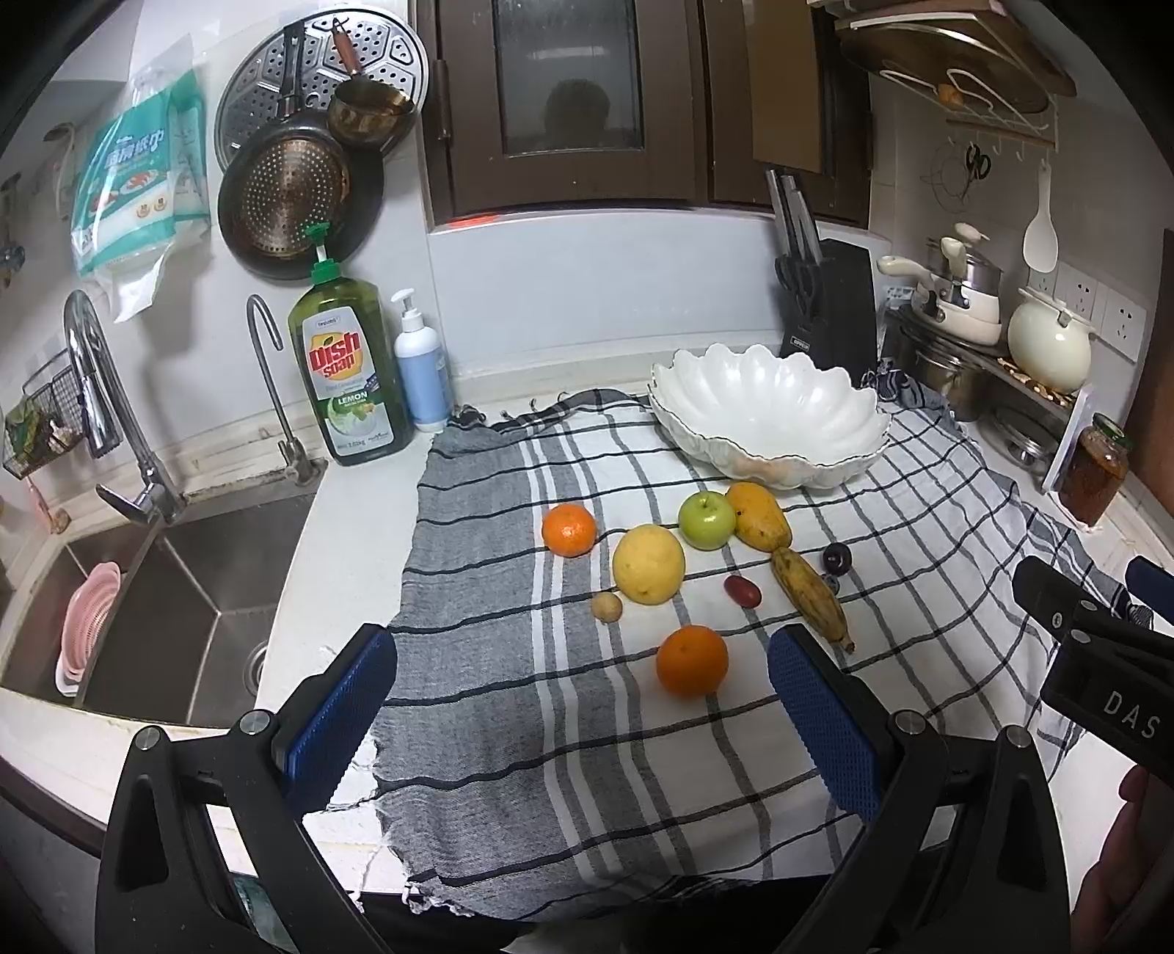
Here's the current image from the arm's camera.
Prompt: If the robot kept only the left half of the image, would the spotted banana still be visible?
Response: no

Prompt: Sliding a ruler held flat across the picture from its bottom edge upward, which of the yellow mango or the larger orange @ <692, 661> does the ruler reach first?
Response: the larger orange

